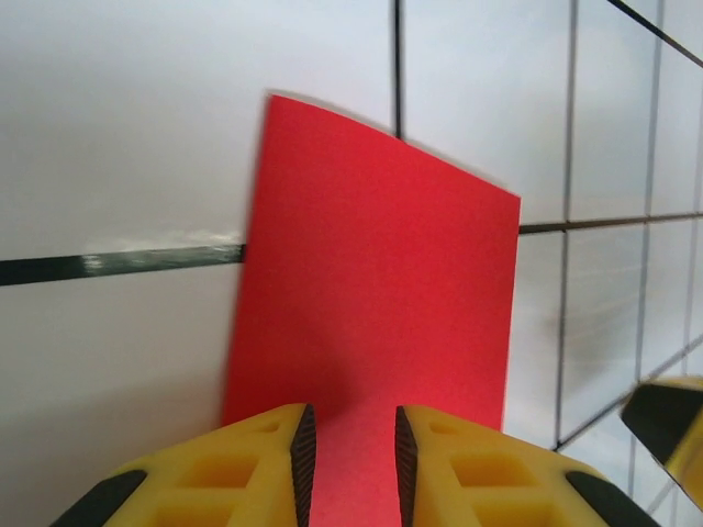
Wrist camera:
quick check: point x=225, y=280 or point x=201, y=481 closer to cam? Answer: That's point x=201, y=481.
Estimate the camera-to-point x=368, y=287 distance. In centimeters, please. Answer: Looks like 11.0 centimetres.
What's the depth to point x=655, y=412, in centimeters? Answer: Point x=655, y=412 sits about 14.4 centimetres away.
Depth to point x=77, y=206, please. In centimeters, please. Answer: Maybe 7.3 centimetres.
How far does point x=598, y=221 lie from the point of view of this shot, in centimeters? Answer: 20.3 centimetres from the camera.
